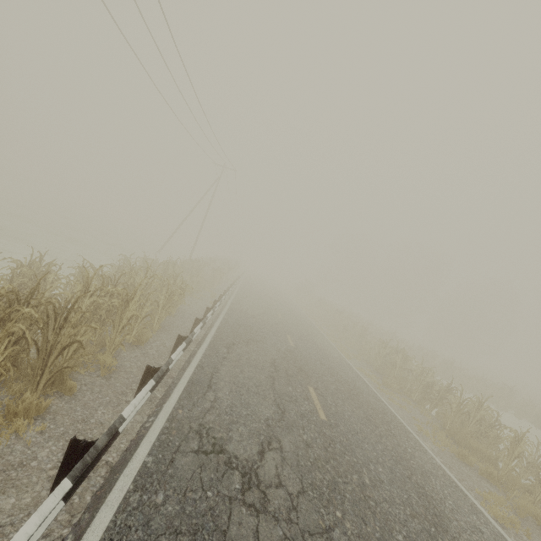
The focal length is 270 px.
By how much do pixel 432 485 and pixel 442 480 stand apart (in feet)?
2.33

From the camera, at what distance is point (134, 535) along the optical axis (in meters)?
2.92

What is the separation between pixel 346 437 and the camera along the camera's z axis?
21.3 feet

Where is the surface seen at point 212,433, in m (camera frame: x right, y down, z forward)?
(-1.05, 2.95, 4.91)

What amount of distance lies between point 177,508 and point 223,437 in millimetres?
1575

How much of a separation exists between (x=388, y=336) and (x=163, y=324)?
82.2 feet

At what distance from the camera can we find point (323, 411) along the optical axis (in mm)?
7363

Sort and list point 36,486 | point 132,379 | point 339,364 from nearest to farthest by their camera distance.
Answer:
point 36,486 < point 132,379 < point 339,364

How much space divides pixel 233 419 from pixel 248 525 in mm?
2118

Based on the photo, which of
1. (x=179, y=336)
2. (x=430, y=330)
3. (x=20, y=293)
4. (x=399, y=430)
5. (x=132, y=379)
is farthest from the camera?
(x=430, y=330)

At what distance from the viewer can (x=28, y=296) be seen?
4.13 metres

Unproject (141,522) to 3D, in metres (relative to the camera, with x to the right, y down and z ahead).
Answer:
(-1.46, 2.86, 3.07)

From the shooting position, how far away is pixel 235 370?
25.6ft

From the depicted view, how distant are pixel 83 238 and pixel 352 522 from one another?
1102 inches

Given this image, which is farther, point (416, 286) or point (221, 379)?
point (416, 286)

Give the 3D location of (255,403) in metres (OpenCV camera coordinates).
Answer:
(-0.35, 3.16, 6.43)

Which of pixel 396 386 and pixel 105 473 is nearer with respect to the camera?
pixel 105 473

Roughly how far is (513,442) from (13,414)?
12414mm

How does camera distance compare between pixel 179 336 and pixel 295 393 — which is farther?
pixel 295 393

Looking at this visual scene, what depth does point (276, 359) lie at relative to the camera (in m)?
10.0
